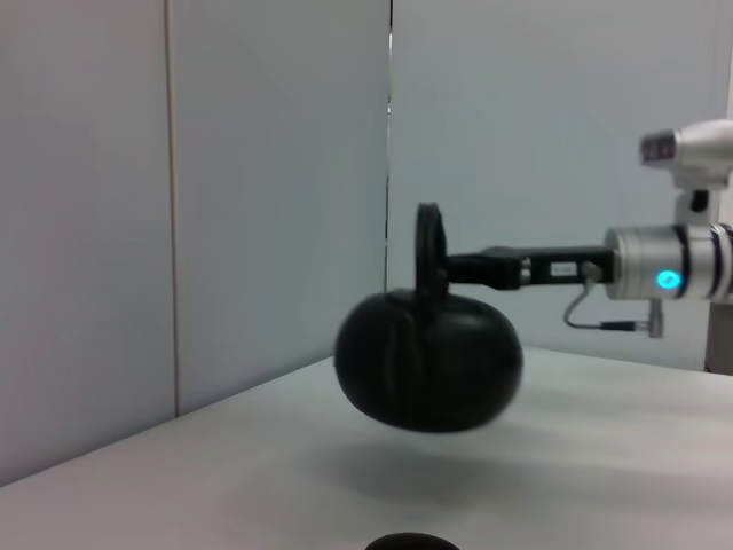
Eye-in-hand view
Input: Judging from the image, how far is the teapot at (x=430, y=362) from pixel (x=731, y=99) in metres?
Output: About 0.586 m
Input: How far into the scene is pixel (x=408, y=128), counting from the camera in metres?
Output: About 0.916 m
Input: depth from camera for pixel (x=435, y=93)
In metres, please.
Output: About 0.892 m
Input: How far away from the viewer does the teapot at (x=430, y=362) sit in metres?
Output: About 0.392 m
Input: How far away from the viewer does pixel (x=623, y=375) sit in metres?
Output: About 0.760 m
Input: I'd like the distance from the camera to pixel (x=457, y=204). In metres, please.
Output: About 0.900 m
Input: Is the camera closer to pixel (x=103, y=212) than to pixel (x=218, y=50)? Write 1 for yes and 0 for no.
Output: 1
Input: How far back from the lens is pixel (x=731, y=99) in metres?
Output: About 0.775 m
